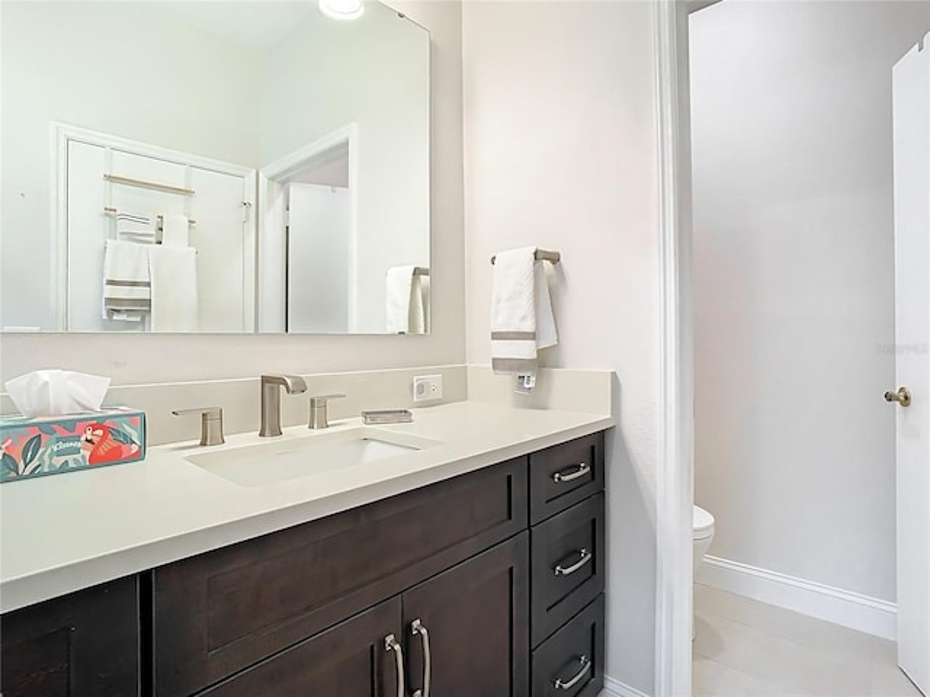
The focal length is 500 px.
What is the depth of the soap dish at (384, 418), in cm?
138.4
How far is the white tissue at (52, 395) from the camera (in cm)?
86.9
